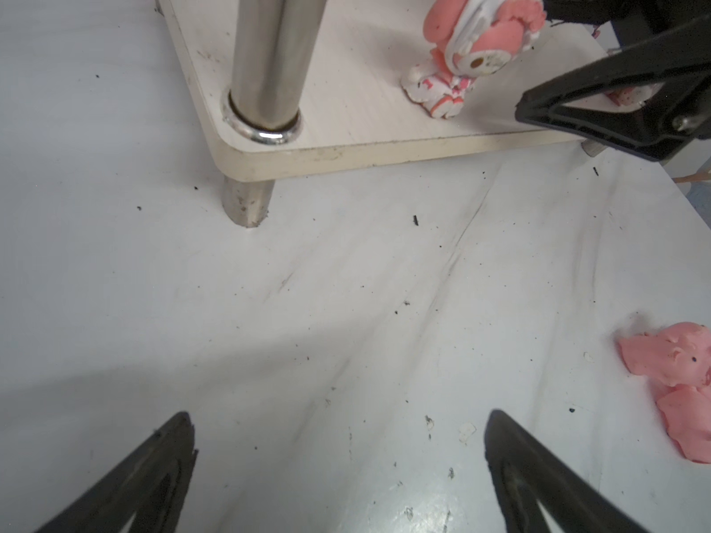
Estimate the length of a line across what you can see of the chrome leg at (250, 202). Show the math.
True size ≈ 2.5 cm
Opposite edges: (221, 201), (268, 204)
Size in the image = √((268 - 221)² + (204 - 201)²) = 47 px
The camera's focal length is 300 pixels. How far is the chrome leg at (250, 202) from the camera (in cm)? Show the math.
Depth = focal length × true size / size in the image = 300 × 2.5 / 47 = 16.0 cm
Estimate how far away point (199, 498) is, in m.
0.115
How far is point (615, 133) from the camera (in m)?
0.149
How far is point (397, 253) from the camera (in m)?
0.202
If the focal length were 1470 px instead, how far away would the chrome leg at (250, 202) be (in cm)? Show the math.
Depth = focal length × true size / size in the image = 1470 × 2.5 / 47 = 78.2 cm
